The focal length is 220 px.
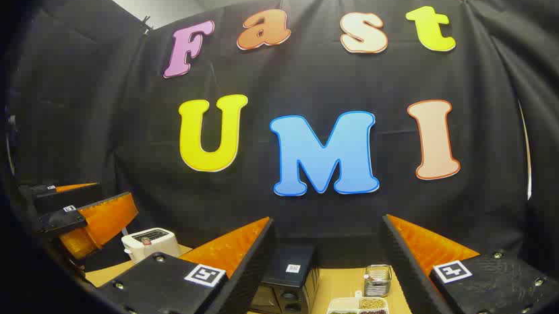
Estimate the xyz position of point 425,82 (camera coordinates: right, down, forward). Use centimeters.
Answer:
(48.4, -27.6, 56.1)

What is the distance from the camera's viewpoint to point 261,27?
75.1 cm

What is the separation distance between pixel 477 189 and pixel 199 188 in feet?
3.31

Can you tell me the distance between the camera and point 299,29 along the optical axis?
2.322ft

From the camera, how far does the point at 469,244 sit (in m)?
0.50

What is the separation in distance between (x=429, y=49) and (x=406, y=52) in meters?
0.10

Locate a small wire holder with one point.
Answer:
[377,279]

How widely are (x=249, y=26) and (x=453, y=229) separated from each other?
1.22m

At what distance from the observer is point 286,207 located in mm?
706

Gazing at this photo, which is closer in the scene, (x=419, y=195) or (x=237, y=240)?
(x=237, y=240)

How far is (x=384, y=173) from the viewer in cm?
61.1

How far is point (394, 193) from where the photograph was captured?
1.974 ft

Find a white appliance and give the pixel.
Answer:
(150, 244)

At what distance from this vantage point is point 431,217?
1.842 feet

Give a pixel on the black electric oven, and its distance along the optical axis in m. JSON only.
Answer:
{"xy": [286, 286], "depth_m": 0.387}

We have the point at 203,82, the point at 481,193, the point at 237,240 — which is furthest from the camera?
the point at 203,82

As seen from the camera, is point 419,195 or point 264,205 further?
point 264,205

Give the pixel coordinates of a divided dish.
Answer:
[358, 311]

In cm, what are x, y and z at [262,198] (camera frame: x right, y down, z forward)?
(-6.1, 16.1, 72.8)

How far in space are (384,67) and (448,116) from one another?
0.976 ft

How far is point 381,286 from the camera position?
45.4 cm
